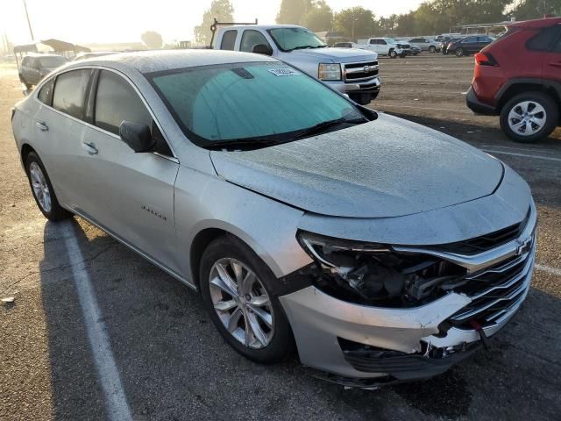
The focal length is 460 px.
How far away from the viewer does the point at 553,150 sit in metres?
6.94

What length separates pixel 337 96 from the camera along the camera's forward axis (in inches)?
153

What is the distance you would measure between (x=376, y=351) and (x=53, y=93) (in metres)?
3.91

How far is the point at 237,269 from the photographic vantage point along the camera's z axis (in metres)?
2.59

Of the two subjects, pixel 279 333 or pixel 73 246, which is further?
pixel 73 246

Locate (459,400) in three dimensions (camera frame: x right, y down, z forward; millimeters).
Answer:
(922, 976, 2389)

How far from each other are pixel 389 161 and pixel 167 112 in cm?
146

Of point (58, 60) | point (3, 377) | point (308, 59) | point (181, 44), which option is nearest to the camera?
point (3, 377)

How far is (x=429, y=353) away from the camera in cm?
210

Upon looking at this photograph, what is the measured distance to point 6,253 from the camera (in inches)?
174

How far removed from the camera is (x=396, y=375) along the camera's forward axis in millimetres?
2084

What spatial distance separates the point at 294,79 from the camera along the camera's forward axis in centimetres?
380

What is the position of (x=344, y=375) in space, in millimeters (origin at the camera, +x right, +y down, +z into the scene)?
(309, 805, 2262)

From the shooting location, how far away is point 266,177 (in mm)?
2482

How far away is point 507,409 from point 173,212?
2125 mm

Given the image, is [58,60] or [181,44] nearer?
[58,60]

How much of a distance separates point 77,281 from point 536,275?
363 centimetres

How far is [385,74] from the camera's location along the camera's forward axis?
73.5 feet

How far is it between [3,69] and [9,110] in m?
49.1

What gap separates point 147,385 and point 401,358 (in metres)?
1.45

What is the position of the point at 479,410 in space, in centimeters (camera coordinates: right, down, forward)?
(99, 100, 233)

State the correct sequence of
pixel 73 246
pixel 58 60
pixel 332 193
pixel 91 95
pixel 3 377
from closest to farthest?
pixel 332 193
pixel 3 377
pixel 91 95
pixel 73 246
pixel 58 60

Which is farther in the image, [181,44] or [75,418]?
[181,44]
